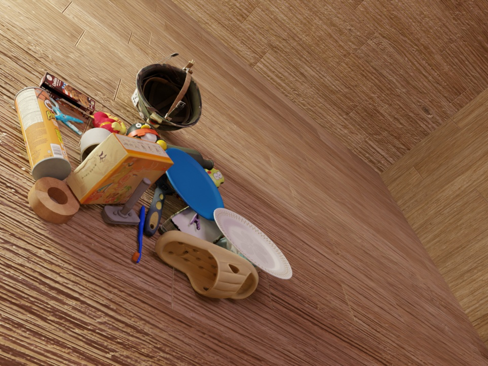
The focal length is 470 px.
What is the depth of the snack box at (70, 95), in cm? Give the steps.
Opposite edges: (41, 78), (94, 111)
Physical size across the line of sight ≈ 15.8 cm
Size in the image = √((94 − 41)² + (111 − 78)²) = 62 px
Depth = focal length × physical size ÷ size in the image = 470 × 15.8 ÷ 62 = 119.8 cm
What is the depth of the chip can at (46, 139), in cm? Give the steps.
Opposite edges: (31, 87), (52, 177)
Physical size across the line of sight ≈ 19.2 cm
Size in the image = √((52 − 31)² + (177 − 87)²) = 92 px
Depth = focal length × physical size ÷ size in the image = 470 × 19.2 ÷ 92 = 98.1 cm
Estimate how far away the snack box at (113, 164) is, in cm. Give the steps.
Opposite edges: (80, 203), (151, 142)
Physical size across the line of sight ≈ 19.7 cm
Size in the image = √((151 − 80)² + (203 − 142)²) = 94 px
Depth = focal length × physical size ÷ size in the image = 470 × 19.7 ÷ 94 = 98.5 cm
